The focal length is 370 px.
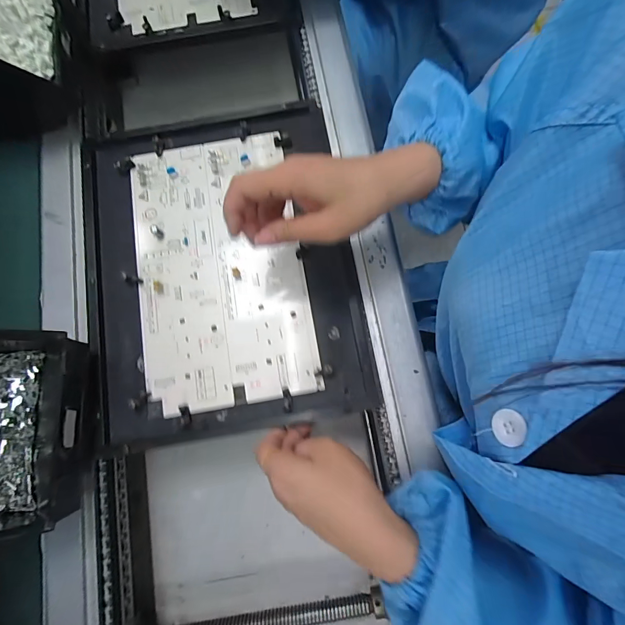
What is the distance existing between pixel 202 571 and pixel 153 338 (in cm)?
27.7

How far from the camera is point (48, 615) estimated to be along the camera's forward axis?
0.296 metres

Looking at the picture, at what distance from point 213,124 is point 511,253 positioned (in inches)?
14.20

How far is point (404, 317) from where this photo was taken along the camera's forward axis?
36.7 centimetres

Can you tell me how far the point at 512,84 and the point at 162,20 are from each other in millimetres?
429

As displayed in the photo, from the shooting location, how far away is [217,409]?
0.360m

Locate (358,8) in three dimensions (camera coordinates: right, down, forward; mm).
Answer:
(81, -533, 646)

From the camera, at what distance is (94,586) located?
1.064ft

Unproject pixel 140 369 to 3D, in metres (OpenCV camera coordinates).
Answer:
(-0.171, 0.056, 0.366)

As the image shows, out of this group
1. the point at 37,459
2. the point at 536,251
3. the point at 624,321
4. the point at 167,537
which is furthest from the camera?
the point at 167,537

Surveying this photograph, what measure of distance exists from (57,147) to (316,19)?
335 mm

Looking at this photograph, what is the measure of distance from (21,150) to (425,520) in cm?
54.5

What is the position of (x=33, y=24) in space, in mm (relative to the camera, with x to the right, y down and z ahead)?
(-285, -294, 376)

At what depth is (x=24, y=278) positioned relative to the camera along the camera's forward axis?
15.83 inches

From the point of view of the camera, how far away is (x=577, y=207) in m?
0.183

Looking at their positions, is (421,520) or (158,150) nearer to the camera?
(421,520)

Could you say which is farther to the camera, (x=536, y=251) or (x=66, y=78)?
(x=66, y=78)

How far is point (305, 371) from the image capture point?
36.5 cm

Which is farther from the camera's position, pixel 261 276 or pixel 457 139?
pixel 261 276

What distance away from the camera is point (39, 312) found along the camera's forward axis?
0.405 meters

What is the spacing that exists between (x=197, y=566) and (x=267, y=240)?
38.4cm

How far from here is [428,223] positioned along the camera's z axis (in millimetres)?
328

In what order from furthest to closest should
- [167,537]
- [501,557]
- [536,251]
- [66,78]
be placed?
[167,537]
[66,78]
[501,557]
[536,251]
